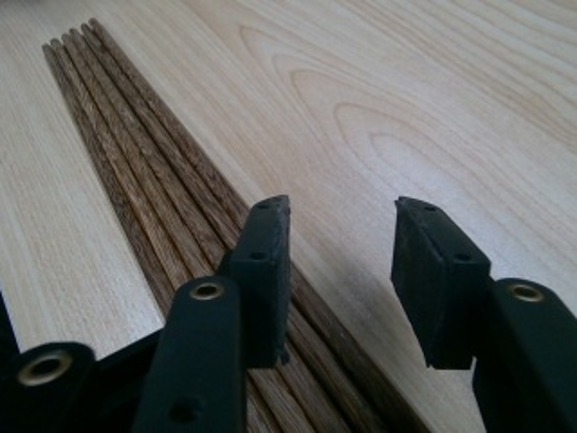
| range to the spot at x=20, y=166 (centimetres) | 17 |
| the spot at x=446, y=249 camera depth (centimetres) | 7 |
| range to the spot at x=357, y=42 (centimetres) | 18 |
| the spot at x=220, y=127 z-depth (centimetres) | 16 |
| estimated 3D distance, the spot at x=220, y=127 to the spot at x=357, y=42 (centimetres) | 7 |
